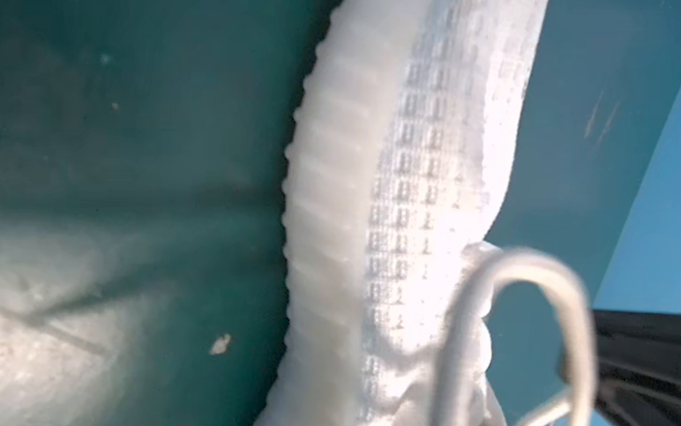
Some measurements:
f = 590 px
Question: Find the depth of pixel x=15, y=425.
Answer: That's 12.3 cm.

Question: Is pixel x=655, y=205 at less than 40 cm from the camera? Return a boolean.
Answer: False

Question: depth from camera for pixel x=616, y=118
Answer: It's 43.7 cm away.

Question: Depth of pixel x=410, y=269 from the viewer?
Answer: It's roughly 14.7 cm from the lens.

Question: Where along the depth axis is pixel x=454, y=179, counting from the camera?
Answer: Around 14.4 cm.

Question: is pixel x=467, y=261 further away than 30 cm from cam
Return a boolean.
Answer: False

